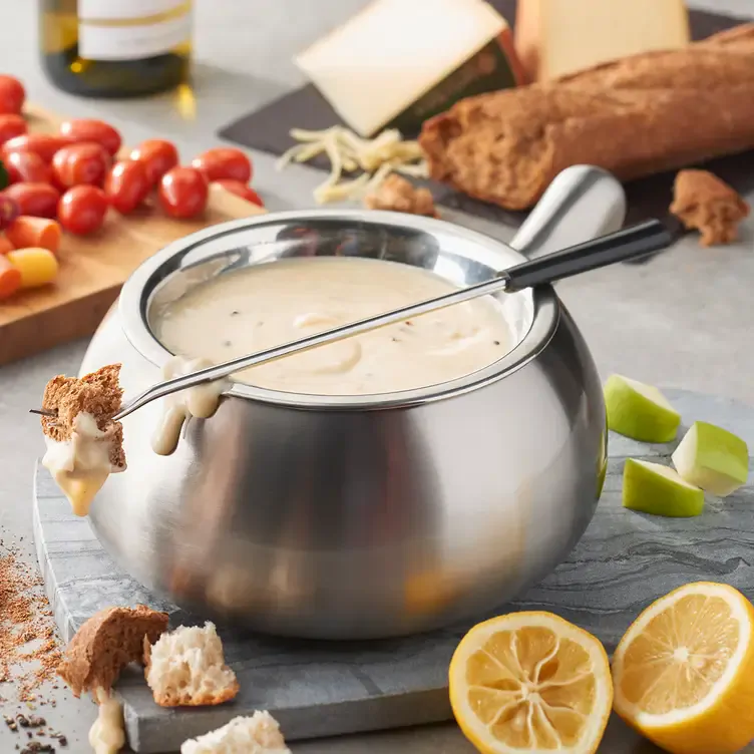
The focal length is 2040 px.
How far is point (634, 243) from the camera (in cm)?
84.3
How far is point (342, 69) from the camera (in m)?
1.43
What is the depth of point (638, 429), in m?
0.95
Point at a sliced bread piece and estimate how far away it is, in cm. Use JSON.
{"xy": [189, 668], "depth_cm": 76.1}
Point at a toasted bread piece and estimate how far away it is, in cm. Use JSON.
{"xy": [108, 646], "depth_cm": 76.7}
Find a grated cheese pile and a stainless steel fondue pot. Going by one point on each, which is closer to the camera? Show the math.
Grated cheese pile: at (355, 159), depth: about 137.7 cm
Stainless steel fondue pot: at (354, 459), depth: about 75.3 cm
Compare the depths: 75.3 < 137.7
Closer: stainless steel fondue pot
